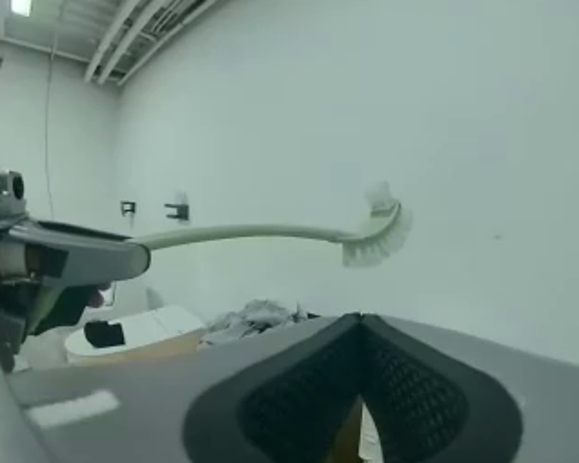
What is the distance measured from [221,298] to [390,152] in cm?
115.8

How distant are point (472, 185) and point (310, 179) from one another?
575 millimetres

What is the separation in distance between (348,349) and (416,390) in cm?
3.1

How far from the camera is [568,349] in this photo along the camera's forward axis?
0.468 m

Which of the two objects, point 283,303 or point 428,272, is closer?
point 428,272

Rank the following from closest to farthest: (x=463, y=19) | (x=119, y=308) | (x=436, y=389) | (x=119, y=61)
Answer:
1. (x=436, y=389)
2. (x=463, y=19)
3. (x=119, y=308)
4. (x=119, y=61)

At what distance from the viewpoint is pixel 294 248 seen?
1100mm

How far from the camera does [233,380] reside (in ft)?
0.241

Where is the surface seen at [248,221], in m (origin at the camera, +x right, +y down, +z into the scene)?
(-0.189, -0.044, 1.295)

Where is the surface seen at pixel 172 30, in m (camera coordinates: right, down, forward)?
(-1.029, -1.534, 1.856)

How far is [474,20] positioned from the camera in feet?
1.749

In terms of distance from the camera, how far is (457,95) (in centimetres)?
60.8

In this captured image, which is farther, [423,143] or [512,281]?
[423,143]

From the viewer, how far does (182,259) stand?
179.0cm

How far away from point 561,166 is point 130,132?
335.4cm

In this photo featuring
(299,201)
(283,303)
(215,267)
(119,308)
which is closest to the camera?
(299,201)

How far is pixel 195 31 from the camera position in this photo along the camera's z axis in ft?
5.594

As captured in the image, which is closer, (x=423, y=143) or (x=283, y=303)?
(x=423, y=143)

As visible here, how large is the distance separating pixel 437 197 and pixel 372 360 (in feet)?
2.347

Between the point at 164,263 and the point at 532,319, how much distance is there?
2105mm

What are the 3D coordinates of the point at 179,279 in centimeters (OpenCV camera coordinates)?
(-72.7, 32.4, 185.6)

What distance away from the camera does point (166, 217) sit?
197.0 centimetres

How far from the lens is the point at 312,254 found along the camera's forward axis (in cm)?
103.6
